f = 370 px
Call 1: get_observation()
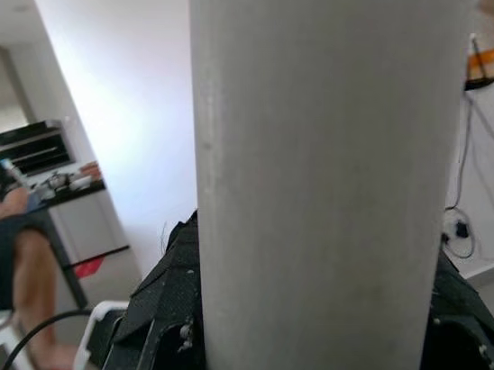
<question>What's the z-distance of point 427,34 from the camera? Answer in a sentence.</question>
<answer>The estimated depth of point 427,34 from the camera is 4.9 cm.</answer>
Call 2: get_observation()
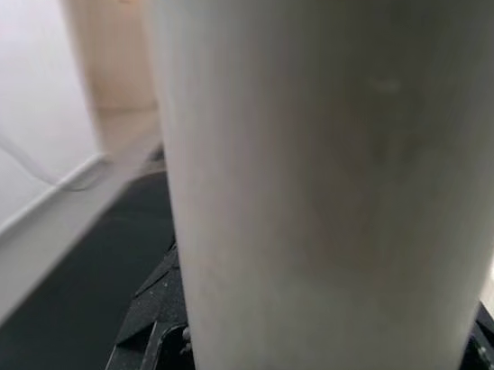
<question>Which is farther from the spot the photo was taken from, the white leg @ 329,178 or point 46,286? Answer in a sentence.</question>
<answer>Checking the white leg @ 329,178 against point 46,286, the farther from the camera turns out to be point 46,286.</answer>
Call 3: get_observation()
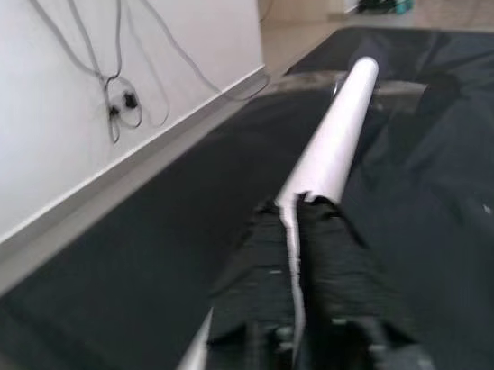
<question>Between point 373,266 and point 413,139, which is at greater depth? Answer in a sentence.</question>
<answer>Of point 373,266 and point 413,139, the one sitting further away is point 413,139.</answer>
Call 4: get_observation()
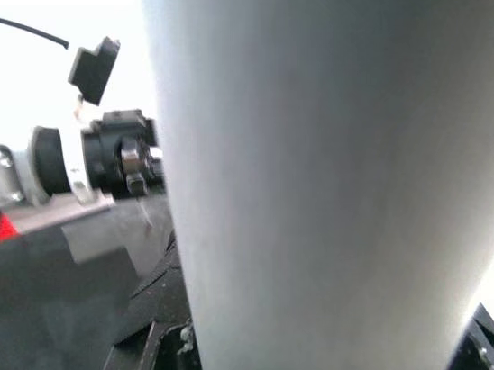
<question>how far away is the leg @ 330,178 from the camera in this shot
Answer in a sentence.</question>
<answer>In this image, the depth of the leg @ 330,178 is roughly 4.3 cm.</answer>
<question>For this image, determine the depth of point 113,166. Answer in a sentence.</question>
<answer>From the lens, point 113,166 is about 23.7 cm away.</answer>
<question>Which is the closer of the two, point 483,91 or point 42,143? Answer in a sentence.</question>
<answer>In the depth comparison of point 483,91 and point 42,143, the closer one is point 483,91.</answer>
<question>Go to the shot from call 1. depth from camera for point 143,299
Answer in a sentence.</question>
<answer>The depth of point 143,299 is 6.7 cm.</answer>
